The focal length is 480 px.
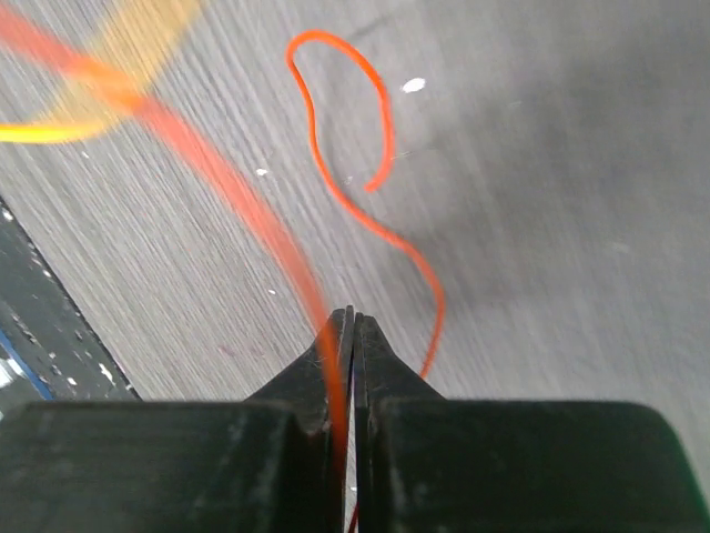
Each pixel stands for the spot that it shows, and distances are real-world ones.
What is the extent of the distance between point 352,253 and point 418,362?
0.052 meters

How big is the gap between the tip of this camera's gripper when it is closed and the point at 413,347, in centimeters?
4.9

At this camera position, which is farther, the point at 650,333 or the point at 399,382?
the point at 650,333

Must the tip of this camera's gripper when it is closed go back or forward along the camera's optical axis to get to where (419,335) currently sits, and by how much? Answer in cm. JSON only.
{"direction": "forward", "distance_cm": 3.6}

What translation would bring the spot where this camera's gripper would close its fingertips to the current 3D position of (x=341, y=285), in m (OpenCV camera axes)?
(-0.004, -0.010, 0.037)

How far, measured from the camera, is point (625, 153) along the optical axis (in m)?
0.138

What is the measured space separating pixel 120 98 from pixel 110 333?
0.383ft

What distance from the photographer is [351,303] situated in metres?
0.188

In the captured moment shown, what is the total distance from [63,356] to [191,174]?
14.3 centimetres

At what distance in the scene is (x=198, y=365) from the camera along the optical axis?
0.229 metres

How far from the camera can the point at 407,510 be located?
31 mm

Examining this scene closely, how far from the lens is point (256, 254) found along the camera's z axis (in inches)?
7.53

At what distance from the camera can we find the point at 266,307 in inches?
7.92

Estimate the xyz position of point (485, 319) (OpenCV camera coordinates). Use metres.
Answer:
(0.048, 0.019, 0.175)

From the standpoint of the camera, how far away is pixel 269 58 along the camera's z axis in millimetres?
156

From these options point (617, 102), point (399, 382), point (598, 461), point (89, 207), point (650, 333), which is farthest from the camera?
point (89, 207)

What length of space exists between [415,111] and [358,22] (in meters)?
0.031

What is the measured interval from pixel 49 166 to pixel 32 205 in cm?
2.5

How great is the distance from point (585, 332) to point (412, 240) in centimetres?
6.9

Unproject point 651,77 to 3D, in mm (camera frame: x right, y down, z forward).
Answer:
(81, -51, 128)

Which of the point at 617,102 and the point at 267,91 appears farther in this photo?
the point at 267,91

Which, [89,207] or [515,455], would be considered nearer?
[515,455]

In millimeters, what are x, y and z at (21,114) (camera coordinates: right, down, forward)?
(-135, -61, 195)

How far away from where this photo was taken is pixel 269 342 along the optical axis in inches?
8.25

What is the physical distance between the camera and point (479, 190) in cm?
15.5

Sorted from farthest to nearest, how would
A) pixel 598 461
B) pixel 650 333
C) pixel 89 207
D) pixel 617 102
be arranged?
pixel 89 207 → pixel 650 333 → pixel 617 102 → pixel 598 461

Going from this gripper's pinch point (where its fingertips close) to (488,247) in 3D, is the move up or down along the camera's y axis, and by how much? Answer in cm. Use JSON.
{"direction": "up", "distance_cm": 2.4}
